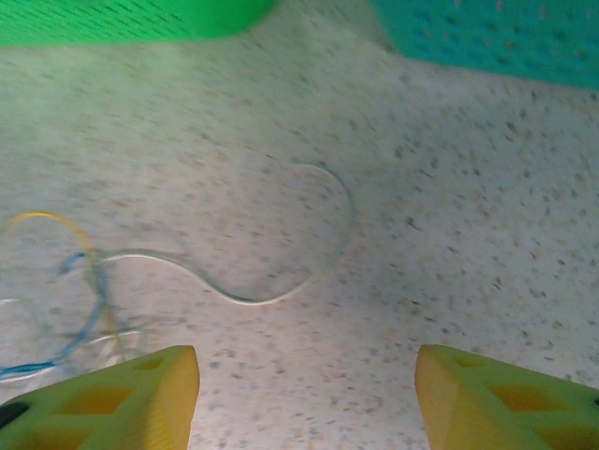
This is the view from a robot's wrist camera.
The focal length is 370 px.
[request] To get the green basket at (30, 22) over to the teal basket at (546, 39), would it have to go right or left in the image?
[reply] right
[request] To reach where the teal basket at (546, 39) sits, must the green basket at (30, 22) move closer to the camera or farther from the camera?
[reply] closer
